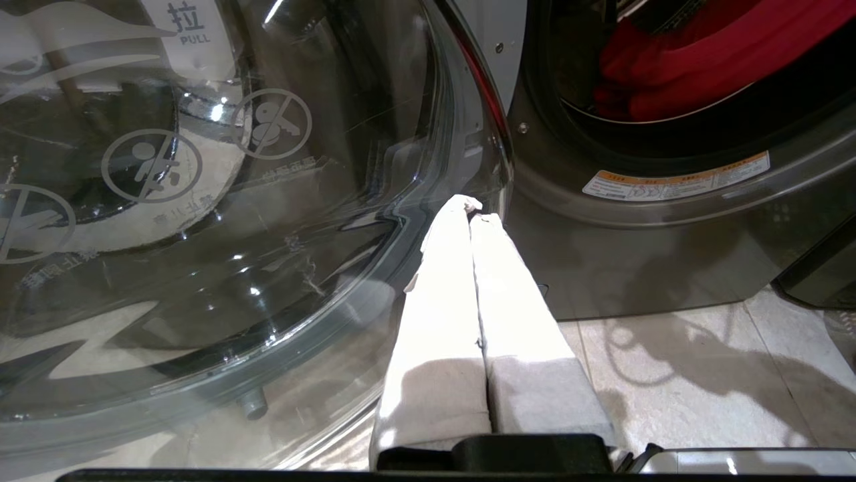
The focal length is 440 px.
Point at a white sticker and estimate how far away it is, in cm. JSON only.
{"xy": [610, 186], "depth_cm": 56.3}
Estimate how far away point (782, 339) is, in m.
0.78
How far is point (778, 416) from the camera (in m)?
0.70
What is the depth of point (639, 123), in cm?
59.6
